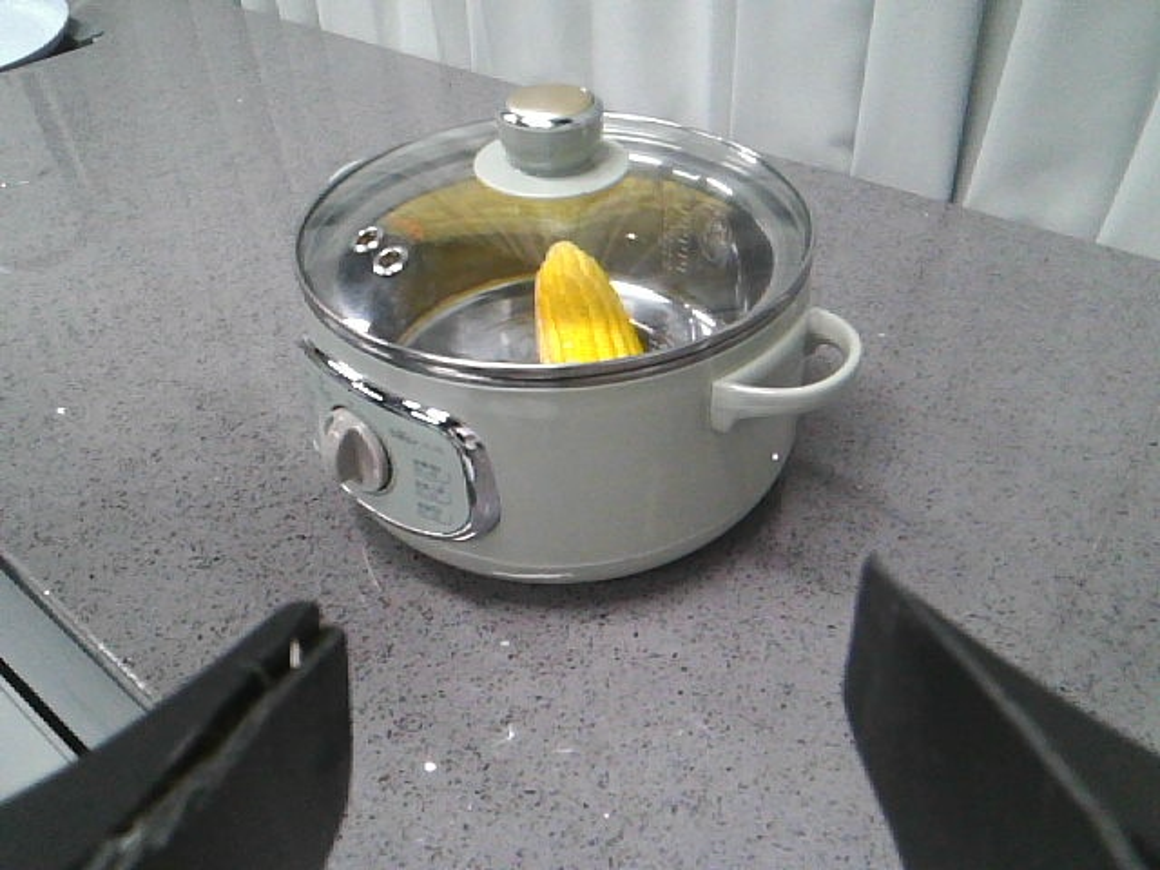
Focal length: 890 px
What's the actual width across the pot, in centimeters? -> 23.8
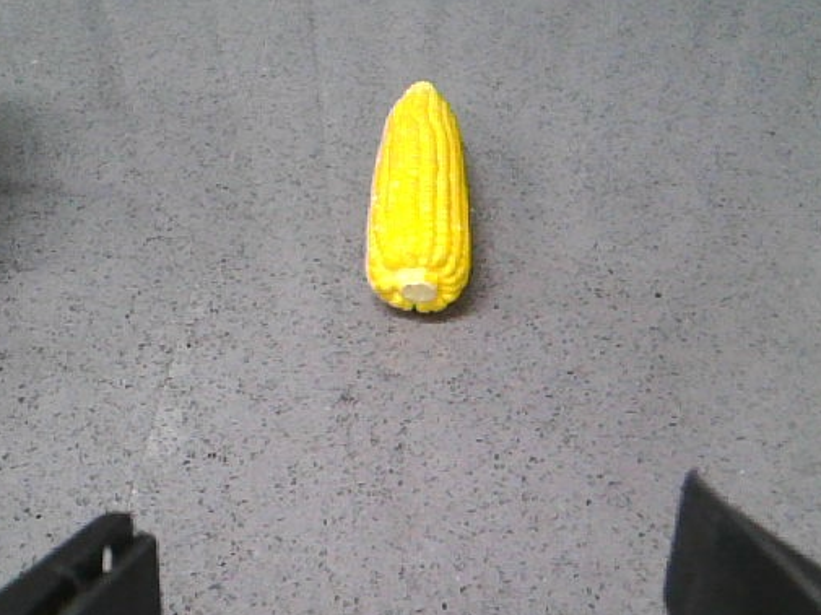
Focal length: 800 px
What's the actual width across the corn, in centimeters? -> 4.8
